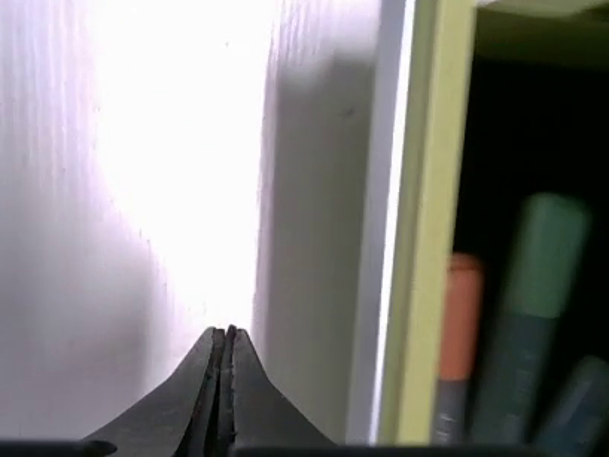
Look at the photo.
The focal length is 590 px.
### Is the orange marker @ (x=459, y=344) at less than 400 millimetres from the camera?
Yep.

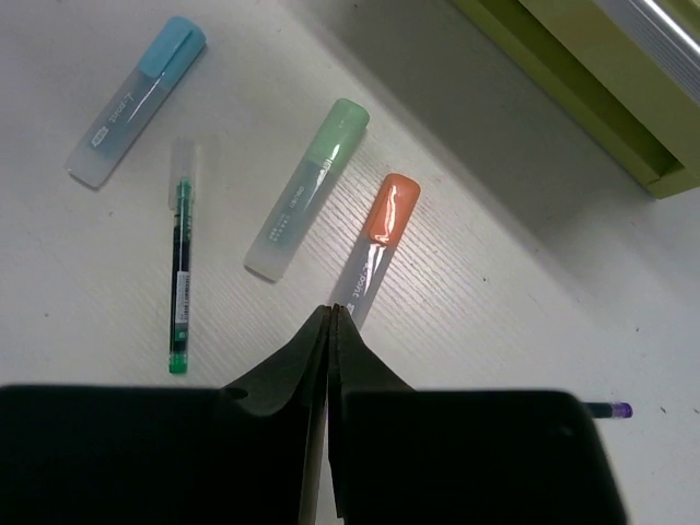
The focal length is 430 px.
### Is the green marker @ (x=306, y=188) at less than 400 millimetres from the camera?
Yep.

